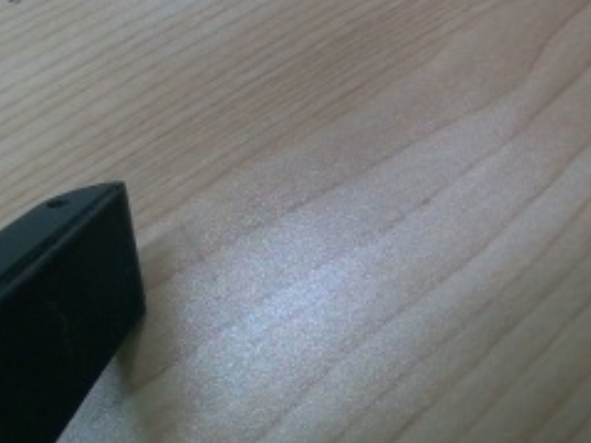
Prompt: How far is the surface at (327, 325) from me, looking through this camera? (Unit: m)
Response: Roughly 0.097m from the viewpoint.

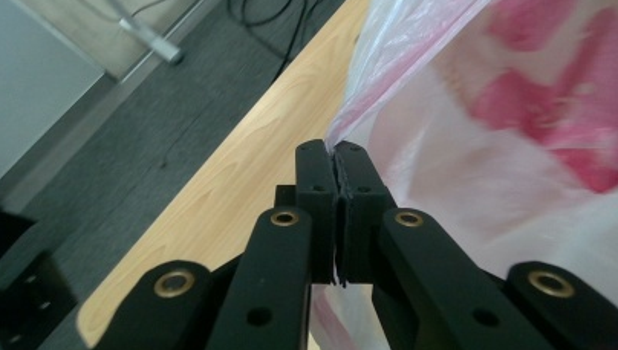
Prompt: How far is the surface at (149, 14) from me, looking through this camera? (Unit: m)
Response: Roughly 1.660m from the viewpoint.

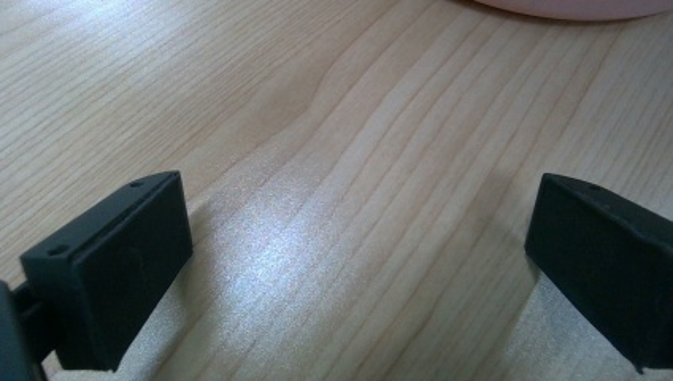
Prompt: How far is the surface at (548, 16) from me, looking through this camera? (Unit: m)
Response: Roughly 0.133m from the viewpoint.

